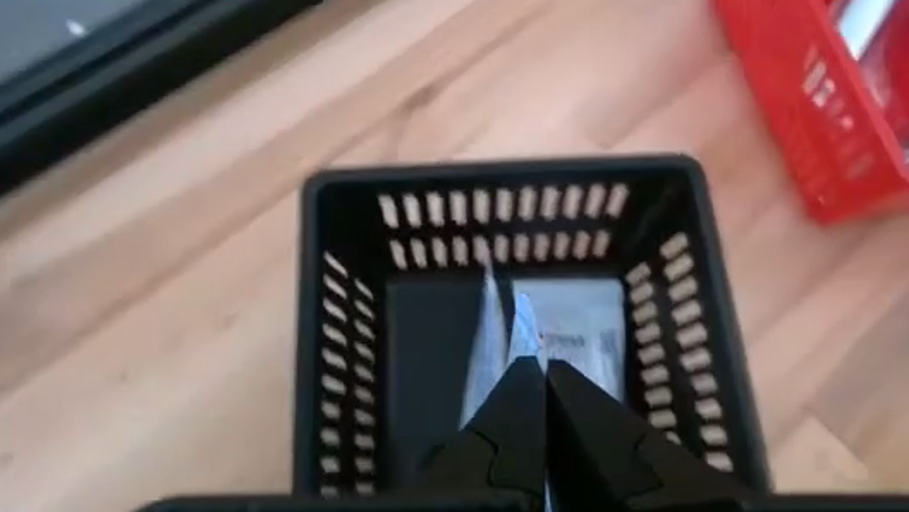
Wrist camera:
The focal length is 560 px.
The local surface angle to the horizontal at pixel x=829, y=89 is 79 degrees.
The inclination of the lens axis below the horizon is 69 degrees.
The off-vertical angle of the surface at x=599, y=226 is 18 degrees.
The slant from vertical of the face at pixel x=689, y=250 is 16 degrees.
